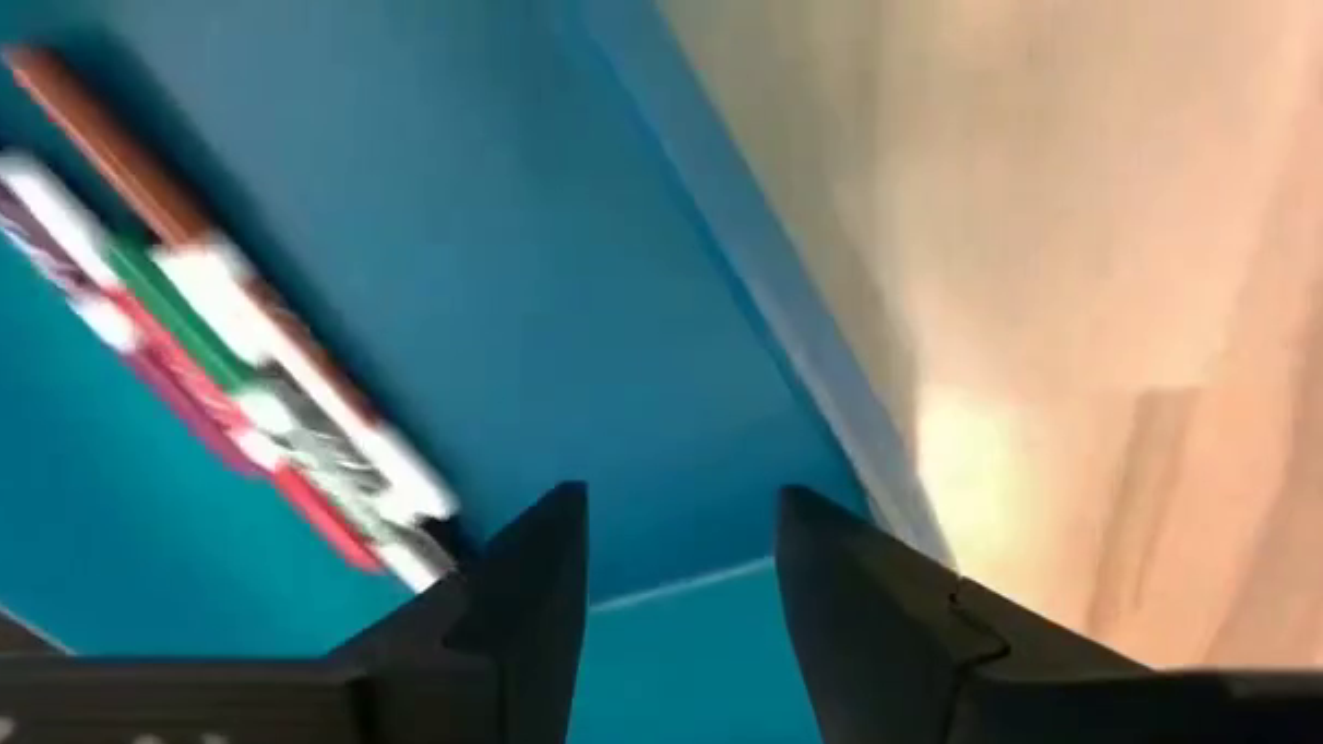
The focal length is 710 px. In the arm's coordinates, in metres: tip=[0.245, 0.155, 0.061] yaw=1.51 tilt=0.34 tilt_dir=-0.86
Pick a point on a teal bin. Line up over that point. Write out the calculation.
Teal bin: at (428, 149)
Where the gripper would land: (741, 337)
Offset right in the image ≈ -0.067 m
Offset up in the image ≈ 0.040 m
Image right, in the arm's axes = (cos(yaw), sin(yaw)) = (cos(1.51), sin(1.51)) = (0.061, 0.998)
Image up, in the arm's axes = (-sin(yaw), cos(yaw)) = (-0.998, 0.061)
Move = offset right * image right + offset up * image up = -0.067 * (0.061, 0.998) + 0.040 * (-0.998, 0.061) = (-0.044, -0.064) m
Goal = tip + move = (0.245, 0.155) + (-0.044, -0.064) = (0.201, 0.091) m
Distance to move = sqrt((-0.044)^2 + (-0.064)^2) = 0.078 m
Lined up to begin with (within 0.02 m)? 0.078 >= 0.02, so no
